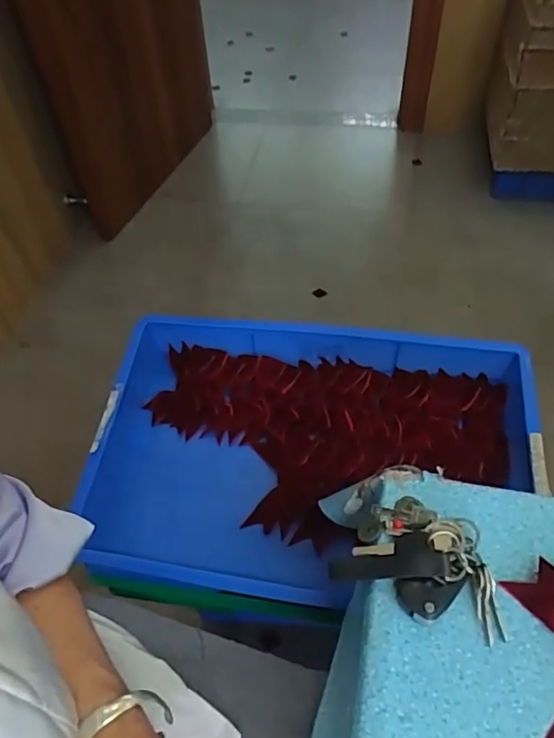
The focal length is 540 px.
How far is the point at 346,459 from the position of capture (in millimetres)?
726

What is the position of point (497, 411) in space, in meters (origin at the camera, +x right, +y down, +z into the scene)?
(0.307, 0.060, 0.759)

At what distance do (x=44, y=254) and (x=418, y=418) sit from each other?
1511 millimetres

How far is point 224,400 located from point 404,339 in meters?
0.267

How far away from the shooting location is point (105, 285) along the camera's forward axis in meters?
1.937

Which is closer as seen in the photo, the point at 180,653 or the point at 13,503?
the point at 13,503

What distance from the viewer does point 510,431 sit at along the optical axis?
0.718 m

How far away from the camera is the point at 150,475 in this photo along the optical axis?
0.738 metres

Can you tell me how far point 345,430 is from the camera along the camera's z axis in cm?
75.0

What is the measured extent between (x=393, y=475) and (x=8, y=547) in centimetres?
30.5

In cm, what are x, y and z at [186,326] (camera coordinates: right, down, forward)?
(-13.3, -6.1, 79.8)

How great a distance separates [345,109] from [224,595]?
7.354ft

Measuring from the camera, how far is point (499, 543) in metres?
0.431

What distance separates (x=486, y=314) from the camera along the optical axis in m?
1.625

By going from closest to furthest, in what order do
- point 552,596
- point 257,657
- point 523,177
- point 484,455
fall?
point 552,596 < point 257,657 < point 484,455 < point 523,177

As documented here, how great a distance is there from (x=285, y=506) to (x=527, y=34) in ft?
4.483

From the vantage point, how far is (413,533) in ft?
1.395

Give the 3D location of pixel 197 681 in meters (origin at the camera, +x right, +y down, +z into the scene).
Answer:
(-0.070, 0.277, 0.467)

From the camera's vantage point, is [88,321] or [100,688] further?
[88,321]

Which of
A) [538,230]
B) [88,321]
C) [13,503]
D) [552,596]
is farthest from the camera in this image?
[88,321]

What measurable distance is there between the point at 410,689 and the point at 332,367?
49.4 centimetres

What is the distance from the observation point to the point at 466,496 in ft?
1.500

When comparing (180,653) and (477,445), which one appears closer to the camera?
(180,653)
